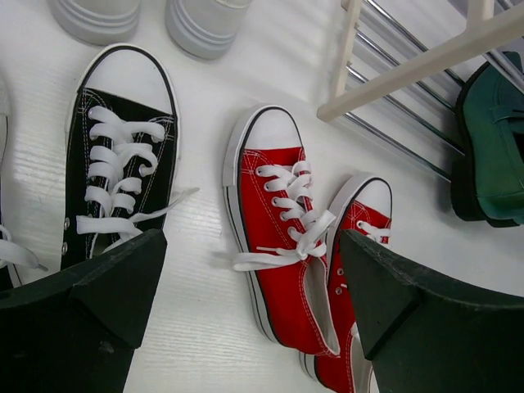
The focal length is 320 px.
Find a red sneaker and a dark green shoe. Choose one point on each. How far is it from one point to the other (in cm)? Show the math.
Red sneaker: at (279, 231), depth ≈ 30.3 cm
Dark green shoe: at (488, 176), depth ≈ 43.4 cm
Difference across the image ≈ 29.9 cm
Depth difference = 43.4 - 30.3 = 13.1 cm
Total distance = √(difference across the image² + depth difference²) = √(29.9² + 13.1²) = 32.6 cm
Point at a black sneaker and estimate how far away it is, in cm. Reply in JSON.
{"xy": [123, 126], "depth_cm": 23.4}
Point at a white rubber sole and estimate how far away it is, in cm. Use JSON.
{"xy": [99, 29], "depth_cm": 25.8}
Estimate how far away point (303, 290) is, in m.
0.307
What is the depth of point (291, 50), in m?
0.384
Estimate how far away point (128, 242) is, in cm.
12.4
